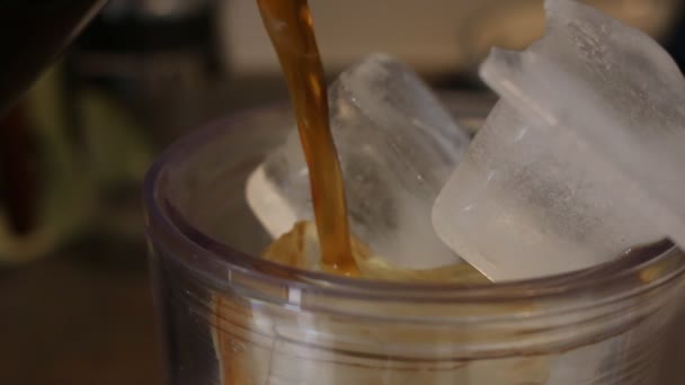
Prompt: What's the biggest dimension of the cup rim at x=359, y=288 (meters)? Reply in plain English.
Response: Probably 0.078 m.

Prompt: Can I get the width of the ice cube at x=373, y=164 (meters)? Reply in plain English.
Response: It measures about 0.037 m.

